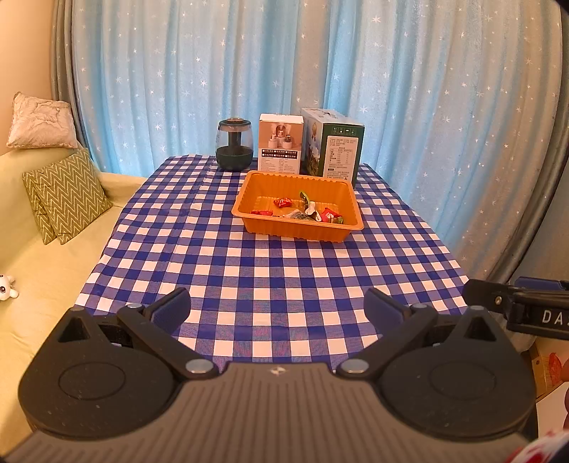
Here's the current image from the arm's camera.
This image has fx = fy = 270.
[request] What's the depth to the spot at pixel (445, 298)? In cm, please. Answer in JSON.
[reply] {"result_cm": 43.6}
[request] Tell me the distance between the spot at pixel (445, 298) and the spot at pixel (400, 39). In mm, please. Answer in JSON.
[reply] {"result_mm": 935}
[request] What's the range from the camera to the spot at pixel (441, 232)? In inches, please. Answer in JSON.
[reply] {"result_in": 44.9}
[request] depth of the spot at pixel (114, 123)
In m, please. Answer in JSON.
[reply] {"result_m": 1.158}
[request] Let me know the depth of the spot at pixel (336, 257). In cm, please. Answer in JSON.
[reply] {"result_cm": 53.6}
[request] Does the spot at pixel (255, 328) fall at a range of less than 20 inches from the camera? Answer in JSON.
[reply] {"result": true}
